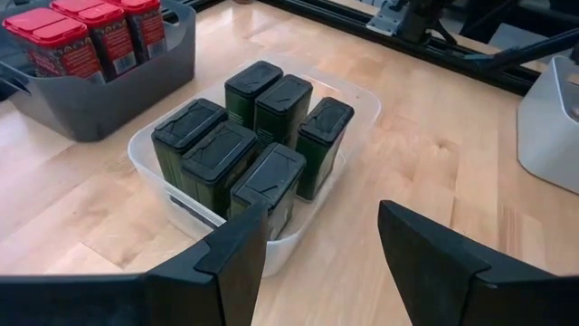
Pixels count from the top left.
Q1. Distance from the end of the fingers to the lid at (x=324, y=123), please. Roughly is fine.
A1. Roughly 14 cm.

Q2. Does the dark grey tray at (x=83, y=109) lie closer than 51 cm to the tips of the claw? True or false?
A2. True.

